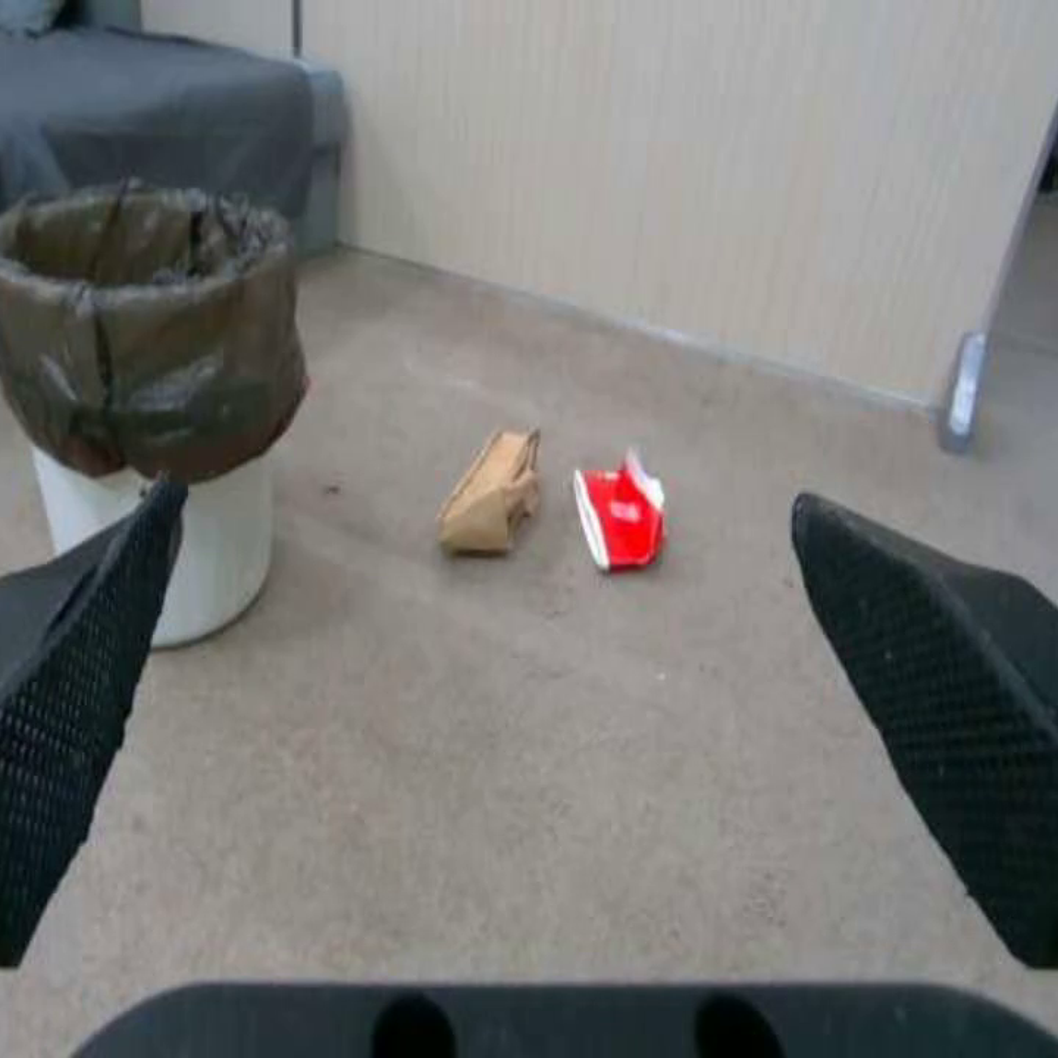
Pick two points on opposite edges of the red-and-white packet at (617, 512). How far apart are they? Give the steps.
Actual span ≈ 9.3 cm
Edges: (582, 521), (664, 501)
Span in pixels = √((664 − 582)² + (521 − 501)²) = 84 px
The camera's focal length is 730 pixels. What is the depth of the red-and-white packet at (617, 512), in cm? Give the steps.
Distance = focal length × actual span / span in pixels = 730 × 9.3 / 84 = 80.8 cm
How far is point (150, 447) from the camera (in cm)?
54.1
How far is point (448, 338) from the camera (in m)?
1.285
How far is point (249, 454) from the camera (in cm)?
58.4
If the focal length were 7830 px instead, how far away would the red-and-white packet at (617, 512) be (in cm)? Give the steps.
Distance = focal length × actual span / span in pixels = 7830 × 9.3 / 84 = 866.9 cm
